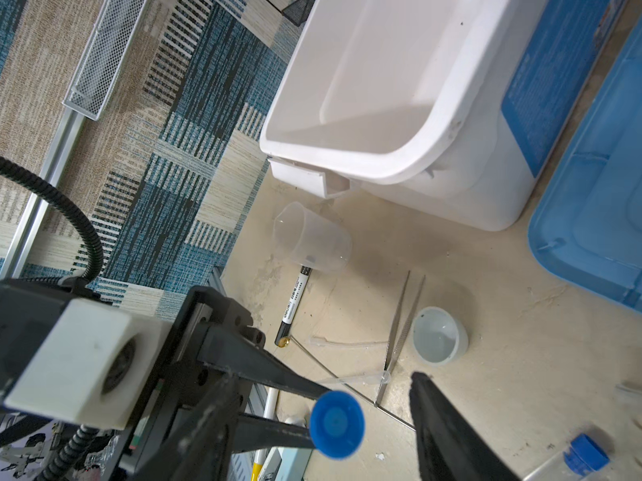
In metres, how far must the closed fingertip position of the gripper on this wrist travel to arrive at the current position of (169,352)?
0.11

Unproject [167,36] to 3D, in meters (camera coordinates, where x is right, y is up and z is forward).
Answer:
(-0.335, 0.421, 0.596)

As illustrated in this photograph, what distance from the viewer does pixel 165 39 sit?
0.59 metres

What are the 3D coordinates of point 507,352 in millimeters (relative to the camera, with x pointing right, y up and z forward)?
(152, -85, 219)

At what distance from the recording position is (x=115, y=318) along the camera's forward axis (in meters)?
0.09

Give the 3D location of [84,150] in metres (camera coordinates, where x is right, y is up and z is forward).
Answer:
(-0.512, 0.183, 0.595)

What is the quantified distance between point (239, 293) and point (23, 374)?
569mm

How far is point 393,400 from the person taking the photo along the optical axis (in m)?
0.28

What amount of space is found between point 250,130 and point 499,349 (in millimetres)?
718

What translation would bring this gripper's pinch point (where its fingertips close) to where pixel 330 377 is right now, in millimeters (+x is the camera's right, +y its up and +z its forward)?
(13, -116, 257)

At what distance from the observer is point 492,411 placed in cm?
21.6

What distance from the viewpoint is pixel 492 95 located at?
0.15 meters

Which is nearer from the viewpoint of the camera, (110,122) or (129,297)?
(110,122)

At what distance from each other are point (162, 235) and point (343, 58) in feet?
2.08

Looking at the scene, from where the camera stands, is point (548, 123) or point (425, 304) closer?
point (548, 123)

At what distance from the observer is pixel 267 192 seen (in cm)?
67.8

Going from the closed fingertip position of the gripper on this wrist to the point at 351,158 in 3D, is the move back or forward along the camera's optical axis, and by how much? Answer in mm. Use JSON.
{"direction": "forward", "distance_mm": 66}

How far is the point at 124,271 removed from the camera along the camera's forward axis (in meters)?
0.71

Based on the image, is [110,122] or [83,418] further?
[110,122]

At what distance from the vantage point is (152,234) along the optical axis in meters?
0.71

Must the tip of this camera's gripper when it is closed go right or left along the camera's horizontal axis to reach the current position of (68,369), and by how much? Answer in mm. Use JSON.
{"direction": "left", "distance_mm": 74}

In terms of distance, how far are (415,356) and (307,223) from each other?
184 millimetres

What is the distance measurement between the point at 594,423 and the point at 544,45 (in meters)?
0.23

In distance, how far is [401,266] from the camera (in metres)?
0.32

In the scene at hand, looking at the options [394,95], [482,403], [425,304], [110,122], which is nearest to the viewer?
[482,403]

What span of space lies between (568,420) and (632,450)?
29 millimetres

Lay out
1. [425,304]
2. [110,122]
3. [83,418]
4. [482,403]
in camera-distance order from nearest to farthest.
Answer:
1. [83,418]
2. [482,403]
3. [425,304]
4. [110,122]
